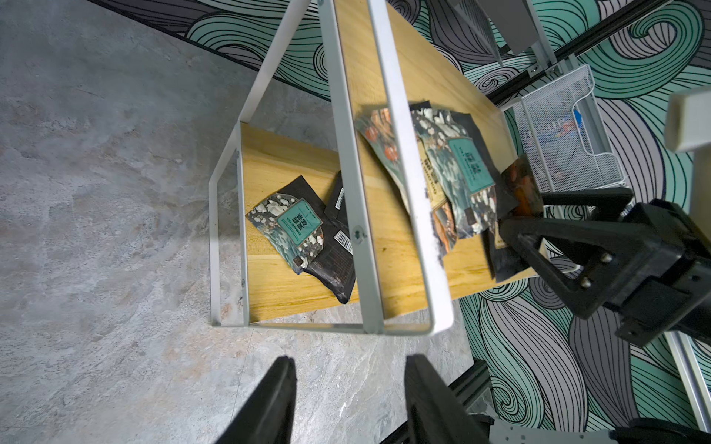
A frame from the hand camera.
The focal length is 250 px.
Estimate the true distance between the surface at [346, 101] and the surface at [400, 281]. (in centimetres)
8.4 centimetres or so.

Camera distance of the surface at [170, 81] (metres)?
Roughly 0.392 metres from the viewpoint.

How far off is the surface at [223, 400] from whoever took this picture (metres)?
Depth: 0.331 metres.

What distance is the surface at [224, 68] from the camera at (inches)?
Close to 18.2 inches.

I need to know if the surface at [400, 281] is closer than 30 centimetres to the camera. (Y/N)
Y

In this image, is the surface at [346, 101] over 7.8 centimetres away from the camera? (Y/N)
Y

